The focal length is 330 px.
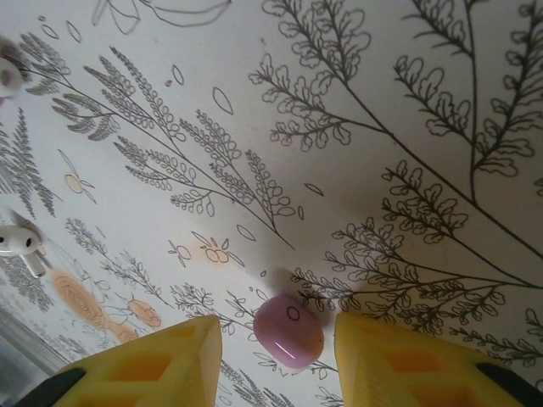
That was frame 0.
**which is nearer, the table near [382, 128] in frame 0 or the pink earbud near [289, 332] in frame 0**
table

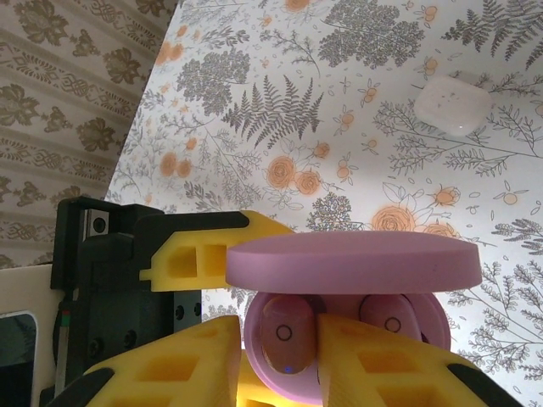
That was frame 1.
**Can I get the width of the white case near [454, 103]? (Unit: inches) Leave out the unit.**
2.3

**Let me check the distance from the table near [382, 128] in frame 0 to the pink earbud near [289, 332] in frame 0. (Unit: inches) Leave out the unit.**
2.4

